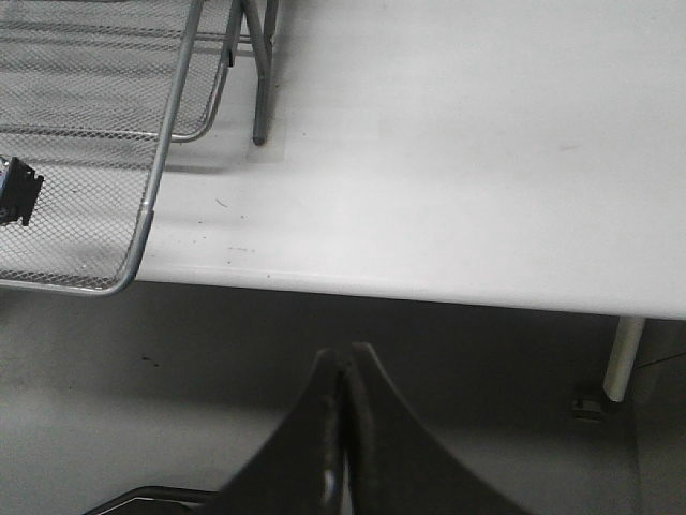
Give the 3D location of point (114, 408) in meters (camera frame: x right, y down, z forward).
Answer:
(-0.465, 0.336, 1.098)

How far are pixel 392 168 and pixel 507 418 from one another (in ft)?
2.67

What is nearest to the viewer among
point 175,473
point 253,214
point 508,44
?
point 253,214

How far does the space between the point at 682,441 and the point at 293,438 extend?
3.222 feet

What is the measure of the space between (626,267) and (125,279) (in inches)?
13.00

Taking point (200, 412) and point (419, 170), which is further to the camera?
point (200, 412)

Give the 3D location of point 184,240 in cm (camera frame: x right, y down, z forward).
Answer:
(-11.7, -0.3, 40.1)

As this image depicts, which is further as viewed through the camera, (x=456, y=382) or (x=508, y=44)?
(x=456, y=382)

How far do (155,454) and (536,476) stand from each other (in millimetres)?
744

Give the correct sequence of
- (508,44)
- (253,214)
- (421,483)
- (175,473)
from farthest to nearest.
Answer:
(175,473), (508,44), (253,214), (421,483)

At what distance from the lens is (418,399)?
107.8 centimetres

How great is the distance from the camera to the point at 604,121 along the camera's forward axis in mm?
418

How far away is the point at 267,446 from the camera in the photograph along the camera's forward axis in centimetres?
7.5

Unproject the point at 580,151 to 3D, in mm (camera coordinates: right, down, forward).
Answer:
(186, -72, 410)

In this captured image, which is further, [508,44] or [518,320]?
[518,320]

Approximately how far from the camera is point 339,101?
0.44 metres

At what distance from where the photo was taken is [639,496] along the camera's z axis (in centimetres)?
98.9

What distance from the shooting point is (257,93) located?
1.409 feet

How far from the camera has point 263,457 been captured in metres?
0.07

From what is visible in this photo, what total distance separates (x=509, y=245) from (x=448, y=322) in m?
0.77

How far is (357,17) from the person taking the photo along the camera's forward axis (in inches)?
18.41

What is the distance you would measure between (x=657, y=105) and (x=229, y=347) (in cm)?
91.8

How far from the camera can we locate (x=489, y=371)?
1090 mm
